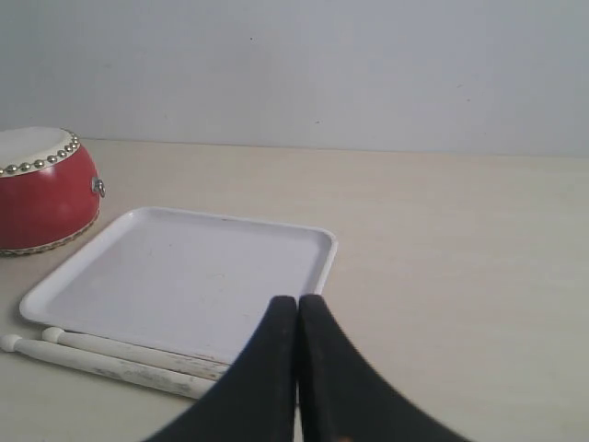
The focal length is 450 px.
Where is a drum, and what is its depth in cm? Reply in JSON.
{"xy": [51, 189], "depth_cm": 45.8}
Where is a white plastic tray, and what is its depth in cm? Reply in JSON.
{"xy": [180, 281], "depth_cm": 43.1}
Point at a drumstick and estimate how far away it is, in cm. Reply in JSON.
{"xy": [205, 368], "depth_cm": 34.1}
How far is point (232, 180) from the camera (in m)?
0.609
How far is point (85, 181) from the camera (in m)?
0.487
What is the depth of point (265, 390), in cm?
7.3
